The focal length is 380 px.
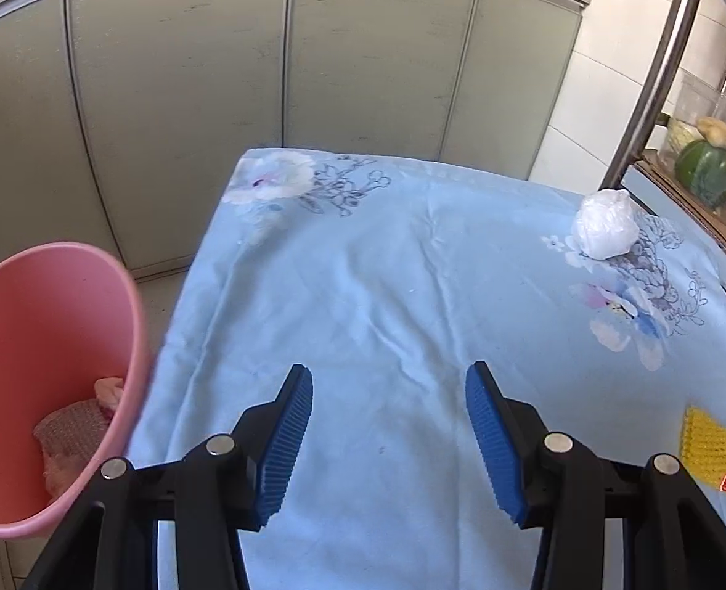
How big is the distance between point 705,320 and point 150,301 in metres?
0.98

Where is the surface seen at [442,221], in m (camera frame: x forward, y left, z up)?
(0.305, -0.065, 0.061)

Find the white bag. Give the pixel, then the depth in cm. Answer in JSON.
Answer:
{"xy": [606, 224], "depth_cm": 26.7}

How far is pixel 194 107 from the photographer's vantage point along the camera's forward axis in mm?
583

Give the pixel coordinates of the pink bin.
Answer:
(13, 352)

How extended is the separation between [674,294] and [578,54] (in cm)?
85.9

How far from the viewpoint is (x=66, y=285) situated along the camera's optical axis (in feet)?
0.82

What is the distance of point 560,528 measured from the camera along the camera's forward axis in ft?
0.17

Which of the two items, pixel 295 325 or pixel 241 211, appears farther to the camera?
pixel 241 211

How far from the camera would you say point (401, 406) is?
0.20 m

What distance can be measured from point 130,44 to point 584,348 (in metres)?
0.74

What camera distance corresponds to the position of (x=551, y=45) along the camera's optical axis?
2.424ft

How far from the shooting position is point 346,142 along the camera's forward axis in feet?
2.54

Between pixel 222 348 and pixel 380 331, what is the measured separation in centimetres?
9.4

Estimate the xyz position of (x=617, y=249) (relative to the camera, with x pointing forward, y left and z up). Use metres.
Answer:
(0.272, -0.218, 0.037)

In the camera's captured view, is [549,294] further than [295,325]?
Yes

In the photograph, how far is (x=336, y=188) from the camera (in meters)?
0.31

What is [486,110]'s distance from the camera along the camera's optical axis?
2.762ft

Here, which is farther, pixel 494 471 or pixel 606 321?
pixel 606 321
